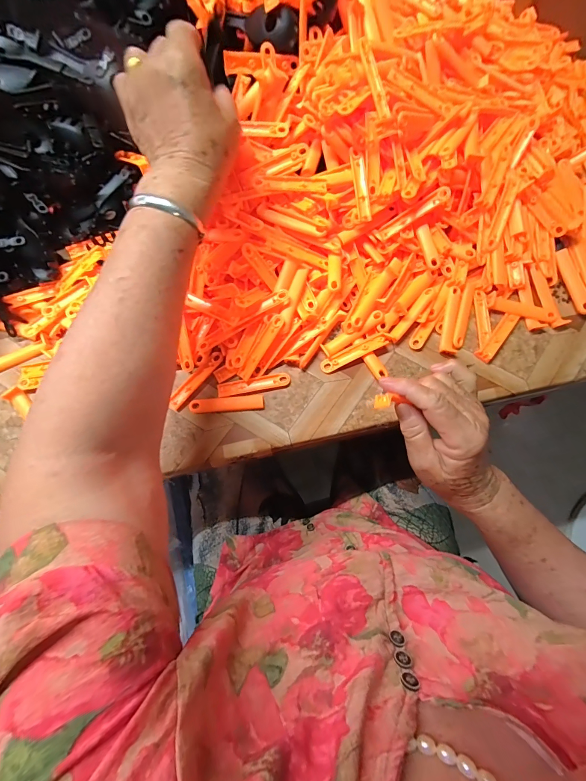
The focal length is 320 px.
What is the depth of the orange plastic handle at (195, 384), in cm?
34.2
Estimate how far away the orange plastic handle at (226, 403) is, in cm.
33.7
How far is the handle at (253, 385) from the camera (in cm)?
34.2
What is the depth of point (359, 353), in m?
0.341
